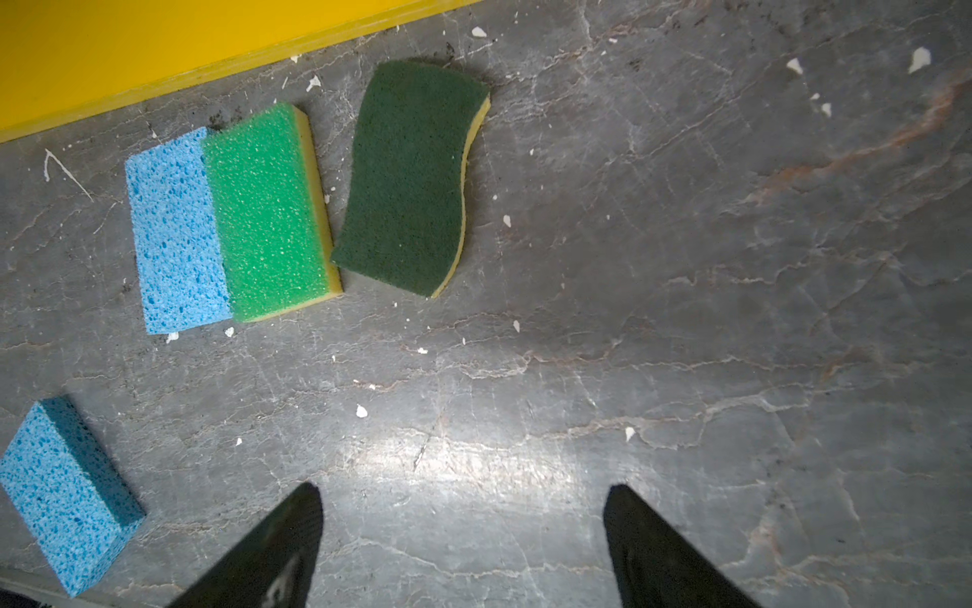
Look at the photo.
Starting at the wavy dark green sponge @ [423, 106] in the picture, which horizontal direction leads away from the bright green sponge @ [261, 161], left or right?
A. left
B. right
Answer:
B. right
Sweeping your eyes right to left across the picture, which one do you see second, the wavy dark green sponge @ [423, 106] or the bright green sponge @ [261, 161]?
A. the wavy dark green sponge
B. the bright green sponge
Answer:
B. the bright green sponge
If the gripper's lateral error is its position minus the light blue sponge @ [173, 220]'s, with leftward positive in the camera view, is that error negative or positive?
A. positive
B. negative
Answer:
B. negative
When the light blue sponge @ [173, 220] is dragged toward the photo's centre, which side of it leads, left or right?
A. right
B. left
Answer:
A. right
Viewing this photo on a small screen that starts at the top and scrolls down, which of the wavy dark green sponge @ [423, 106] or the light blue sponge @ [173, 220] comes into view first?
A. the wavy dark green sponge
B. the light blue sponge
Answer:
A. the wavy dark green sponge
Reading the photo row by row from the top, which of the light blue sponge @ [173, 220] or the wavy dark green sponge @ [423, 106] would you reach first?
A. the light blue sponge
B. the wavy dark green sponge
Answer:
B. the wavy dark green sponge
